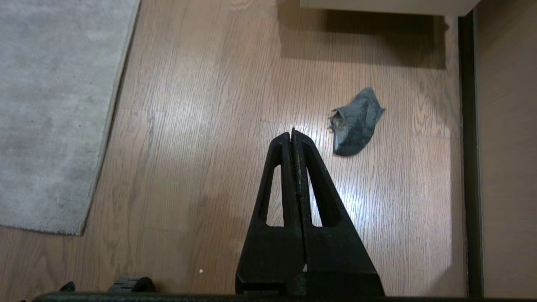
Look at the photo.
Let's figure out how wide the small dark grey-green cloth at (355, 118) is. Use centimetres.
14.1 cm

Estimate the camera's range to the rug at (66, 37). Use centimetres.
78.0 cm

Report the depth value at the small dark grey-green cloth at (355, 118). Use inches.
24.5 in

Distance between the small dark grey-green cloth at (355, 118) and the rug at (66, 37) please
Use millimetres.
840 mm

